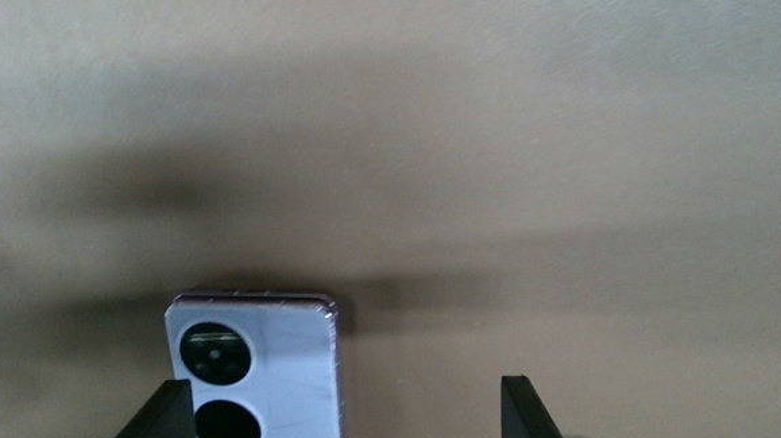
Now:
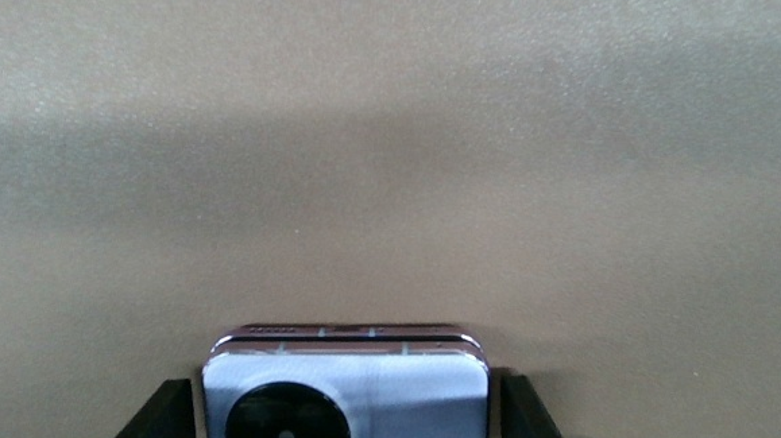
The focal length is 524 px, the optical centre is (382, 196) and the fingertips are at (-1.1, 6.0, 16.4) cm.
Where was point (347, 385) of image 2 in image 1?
[248, 326]
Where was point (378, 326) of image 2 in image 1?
[272, 289]
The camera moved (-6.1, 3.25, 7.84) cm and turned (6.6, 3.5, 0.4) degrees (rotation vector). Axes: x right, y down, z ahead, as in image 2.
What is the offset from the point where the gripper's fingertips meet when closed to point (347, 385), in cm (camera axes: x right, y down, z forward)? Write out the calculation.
Match in image 1: (248, 326)
Lens distortion: small
Without the rotation = (248, 326) rotated by (-6.6, -3.5, -0.4) degrees = (209, 396)
Disparity in x = 209 − 347 = -138 px
Pixels from centre = 209 − 382 = -173 px
Depth = (focal length × move right − pixels from centre × move ahead) / disparity = (524 × (-6.1) − (-173) × 7.84) / (-138) = (-3196.4 − (-1356.32)) / (-138) = -1840.08 / (-138) = 13.3 cm
Right of the camera = (x − centre x) × depth / focal length = (347 − 382) × 13.3 / 524 = -0.9 cm
Down from the camera = (y − centre y) × depth / focal length = (385 − 196) × 13.3 / 524 = 4.8 cm
From the fingertips = (right, down, depth) − fingertips = (-0.9, 4.8, 13.3) − (-1.1, 6.0, 16.4) = (0.2, -1.2, -3.1) cm
Between the fingers? maybe
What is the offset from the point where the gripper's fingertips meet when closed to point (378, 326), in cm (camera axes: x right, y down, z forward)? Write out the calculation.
Match in image 1: (272, 289)
Lens distortion: small
Without the rotation = (272, 289) rotated by (-6.6, -3.5, -0.4) degrees = (235, 356)
Disparity in x = 235 − 378 = -143 px
Pixels from centre = 235 − 382 = -147 px
Depth = (focal length × move right − pixels from centre × move ahead) / disparity = (524 × (-6.1) − (-147) × 7.84) / (-143) = (-3196.4 − (-1152.48)) / (-143) = -2043.92 / (-143) = 14.3 cm
Right of the camera = (x − centre x) × depth / focal length = (378 − 382) × 14.3 / 524 = -0.1 cm
Down from the camera = (y − centre y) × depth / focal length = (326 − 196) × 14.3 / 524 = 3.5 cm
From the fingertips = (right, down, depth) − fingertips = (-0.1, 3.5, 14.3) − (-1.1, 6.0, 16.4) = (1.0, -2.5, -2.1) cm
Between the fingers? no
